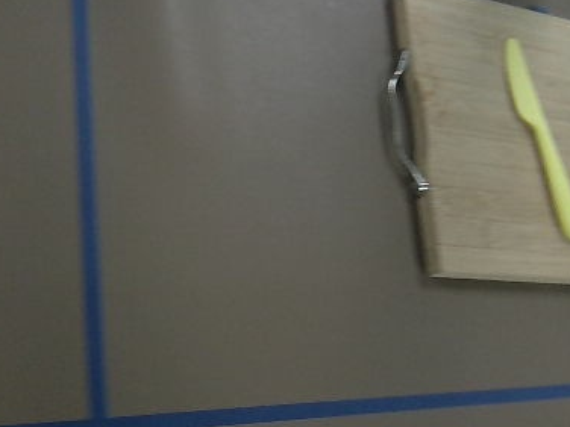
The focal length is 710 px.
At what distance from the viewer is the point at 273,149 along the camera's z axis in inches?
19.17

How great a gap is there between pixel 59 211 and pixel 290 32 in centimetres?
21.7

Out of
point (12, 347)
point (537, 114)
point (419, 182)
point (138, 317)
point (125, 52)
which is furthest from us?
point (537, 114)

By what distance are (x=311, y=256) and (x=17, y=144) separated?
19.9 cm

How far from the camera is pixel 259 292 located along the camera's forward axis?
453 mm

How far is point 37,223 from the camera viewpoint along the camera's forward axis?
408 mm

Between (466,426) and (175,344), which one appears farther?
(466,426)

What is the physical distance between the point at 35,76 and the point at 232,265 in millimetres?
169

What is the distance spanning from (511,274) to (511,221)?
41 millimetres

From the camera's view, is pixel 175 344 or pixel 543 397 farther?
pixel 543 397

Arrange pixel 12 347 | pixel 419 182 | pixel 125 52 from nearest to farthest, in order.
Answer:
pixel 12 347 → pixel 125 52 → pixel 419 182

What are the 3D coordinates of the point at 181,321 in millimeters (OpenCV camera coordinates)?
(-63, 66, 426)

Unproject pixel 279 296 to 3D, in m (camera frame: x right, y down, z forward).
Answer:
(-0.004, 0.054, 0.458)

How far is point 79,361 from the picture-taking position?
39.6cm

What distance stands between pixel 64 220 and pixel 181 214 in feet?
0.23

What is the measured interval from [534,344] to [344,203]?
18.3cm

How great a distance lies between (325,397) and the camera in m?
0.45

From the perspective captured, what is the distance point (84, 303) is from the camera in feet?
1.33

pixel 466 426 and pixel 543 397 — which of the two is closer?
pixel 466 426

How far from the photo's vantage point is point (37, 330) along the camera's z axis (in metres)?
0.39

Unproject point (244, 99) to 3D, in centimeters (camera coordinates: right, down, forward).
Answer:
(-2.8, -7.9, 48.9)

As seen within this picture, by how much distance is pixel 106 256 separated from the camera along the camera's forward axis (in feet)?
1.38

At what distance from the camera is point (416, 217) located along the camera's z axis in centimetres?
52.0
